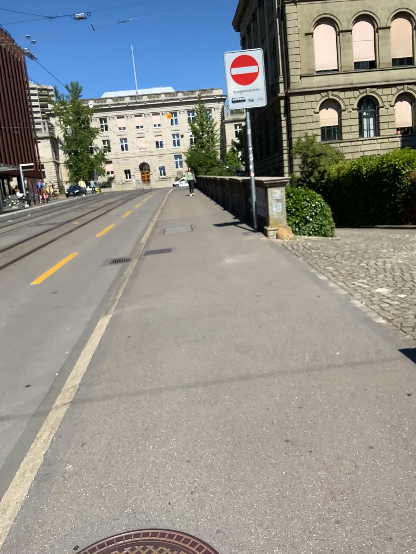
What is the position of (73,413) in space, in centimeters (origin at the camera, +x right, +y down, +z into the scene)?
(-83, 85, 287)

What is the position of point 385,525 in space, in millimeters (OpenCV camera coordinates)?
(665, 944, 1747)

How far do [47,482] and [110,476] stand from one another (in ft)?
1.02

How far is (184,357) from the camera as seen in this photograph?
3.53 meters

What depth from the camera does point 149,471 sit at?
2.22 m

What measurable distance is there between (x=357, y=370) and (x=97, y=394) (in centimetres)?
172

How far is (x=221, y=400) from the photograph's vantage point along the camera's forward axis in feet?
9.21

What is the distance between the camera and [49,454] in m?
2.49

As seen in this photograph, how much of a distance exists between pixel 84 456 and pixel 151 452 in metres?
0.36

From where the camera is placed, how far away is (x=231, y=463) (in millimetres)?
2211

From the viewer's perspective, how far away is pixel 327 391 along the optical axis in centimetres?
277

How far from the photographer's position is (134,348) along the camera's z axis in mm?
3803

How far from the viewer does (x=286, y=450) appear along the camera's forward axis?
2.26m

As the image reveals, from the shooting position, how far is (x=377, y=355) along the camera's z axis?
3.23 meters

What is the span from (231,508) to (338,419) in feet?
2.69

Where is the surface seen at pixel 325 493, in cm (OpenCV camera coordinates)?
(48, 91, 194)
